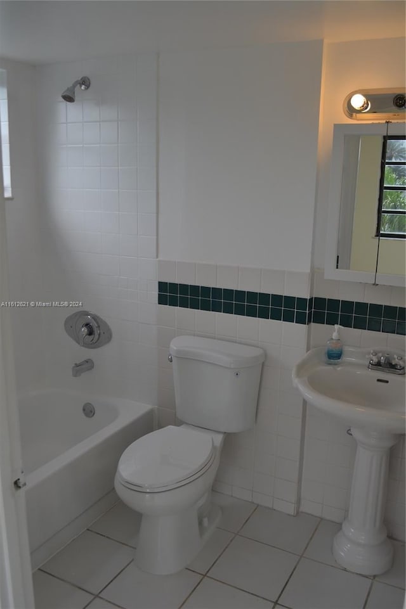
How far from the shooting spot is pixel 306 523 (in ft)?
8.73

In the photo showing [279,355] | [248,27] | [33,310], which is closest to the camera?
[248,27]

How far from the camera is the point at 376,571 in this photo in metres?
2.32

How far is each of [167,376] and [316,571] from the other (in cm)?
117

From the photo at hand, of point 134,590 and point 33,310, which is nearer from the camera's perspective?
point 134,590

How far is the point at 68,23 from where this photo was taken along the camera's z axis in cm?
212

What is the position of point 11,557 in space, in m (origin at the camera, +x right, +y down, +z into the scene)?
(-0.44, 0.58, 1.26)

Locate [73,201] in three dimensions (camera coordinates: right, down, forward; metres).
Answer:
(-0.71, -0.56, 2.98)

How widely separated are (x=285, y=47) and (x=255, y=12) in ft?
1.47

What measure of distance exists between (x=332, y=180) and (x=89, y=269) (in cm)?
141

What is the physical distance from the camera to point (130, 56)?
2648 mm

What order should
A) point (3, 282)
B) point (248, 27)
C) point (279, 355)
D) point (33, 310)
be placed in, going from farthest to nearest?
point (33, 310), point (279, 355), point (248, 27), point (3, 282)

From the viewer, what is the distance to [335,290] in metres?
2.45

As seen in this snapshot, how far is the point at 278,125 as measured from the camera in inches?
94.6

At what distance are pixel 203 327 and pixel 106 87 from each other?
51.4 inches

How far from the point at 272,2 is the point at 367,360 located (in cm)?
146

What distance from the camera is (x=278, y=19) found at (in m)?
2.00

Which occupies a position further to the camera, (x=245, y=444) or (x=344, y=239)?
(x=245, y=444)

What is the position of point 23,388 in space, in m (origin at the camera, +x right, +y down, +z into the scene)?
(-1.04, 0.49, 3.17)

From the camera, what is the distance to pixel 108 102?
2760 millimetres

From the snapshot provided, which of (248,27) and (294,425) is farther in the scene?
(294,425)

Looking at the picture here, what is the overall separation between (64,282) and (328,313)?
151cm

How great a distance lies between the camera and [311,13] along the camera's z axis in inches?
75.4
